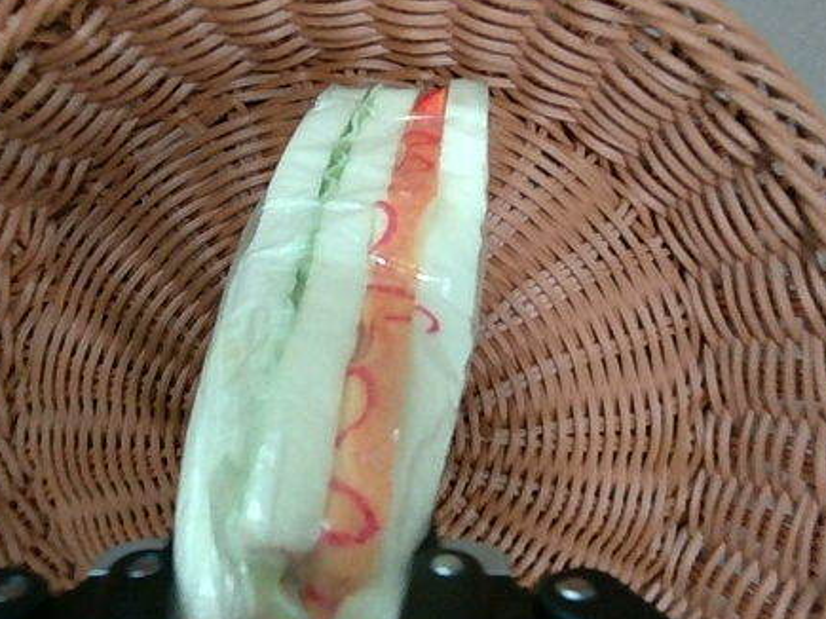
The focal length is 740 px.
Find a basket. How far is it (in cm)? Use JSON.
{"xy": [673, 319], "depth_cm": 22.5}
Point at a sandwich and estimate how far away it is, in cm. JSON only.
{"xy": [340, 373], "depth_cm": 13.8}
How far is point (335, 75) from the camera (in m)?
0.220
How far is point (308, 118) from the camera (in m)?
0.193
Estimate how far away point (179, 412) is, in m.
0.237
